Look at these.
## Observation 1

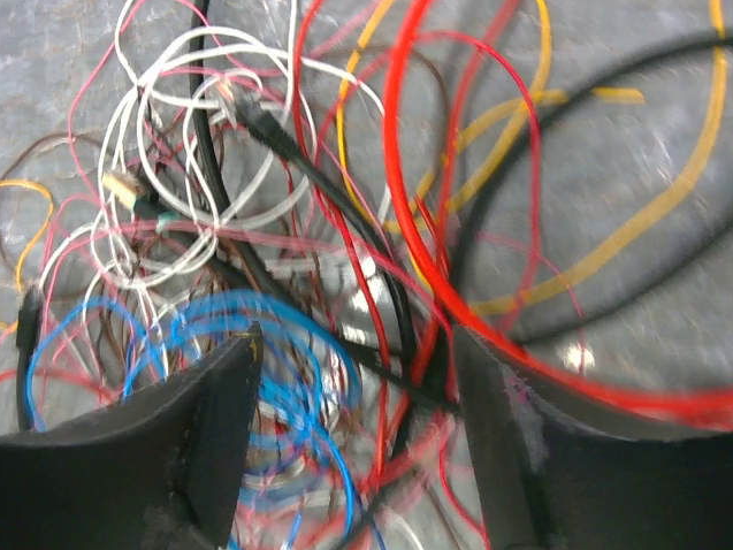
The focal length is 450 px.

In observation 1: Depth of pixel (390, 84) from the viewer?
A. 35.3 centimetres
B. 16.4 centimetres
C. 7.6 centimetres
B.
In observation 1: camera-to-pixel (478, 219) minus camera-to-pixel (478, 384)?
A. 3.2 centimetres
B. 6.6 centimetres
B.
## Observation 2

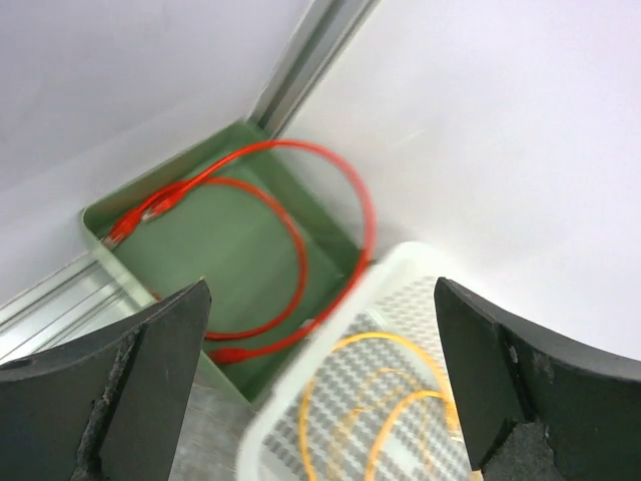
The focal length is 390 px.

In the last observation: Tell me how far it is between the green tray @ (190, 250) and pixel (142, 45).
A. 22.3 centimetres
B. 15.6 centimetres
A.
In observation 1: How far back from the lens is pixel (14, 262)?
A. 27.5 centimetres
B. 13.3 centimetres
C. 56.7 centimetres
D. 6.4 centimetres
A.
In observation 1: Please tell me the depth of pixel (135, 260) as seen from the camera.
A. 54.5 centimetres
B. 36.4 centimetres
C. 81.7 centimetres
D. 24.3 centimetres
D.
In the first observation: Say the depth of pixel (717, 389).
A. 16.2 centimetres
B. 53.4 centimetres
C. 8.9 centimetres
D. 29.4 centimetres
A.
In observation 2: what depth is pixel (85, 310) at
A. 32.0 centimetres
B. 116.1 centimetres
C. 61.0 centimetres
A.
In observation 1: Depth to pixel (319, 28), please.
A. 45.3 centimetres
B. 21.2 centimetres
B.
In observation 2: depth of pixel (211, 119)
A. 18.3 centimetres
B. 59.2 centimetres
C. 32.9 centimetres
C.
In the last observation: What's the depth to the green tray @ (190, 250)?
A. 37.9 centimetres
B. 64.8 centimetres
A.
